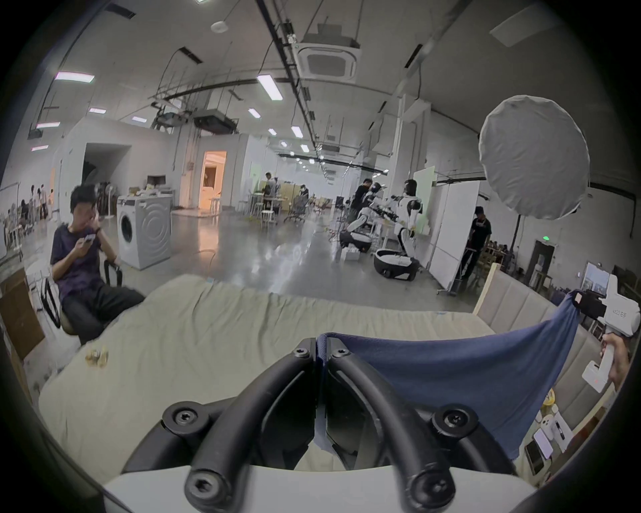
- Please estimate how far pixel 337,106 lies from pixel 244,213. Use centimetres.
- roughly 525 centimetres
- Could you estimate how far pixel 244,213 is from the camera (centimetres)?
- roughly 625 centimetres
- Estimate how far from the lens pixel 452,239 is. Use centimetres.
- roughly 259 centimetres
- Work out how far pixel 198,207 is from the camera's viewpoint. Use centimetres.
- roughly 597 centimetres
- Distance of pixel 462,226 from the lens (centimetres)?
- roughly 233 centimetres
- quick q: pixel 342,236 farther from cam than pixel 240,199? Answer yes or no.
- no
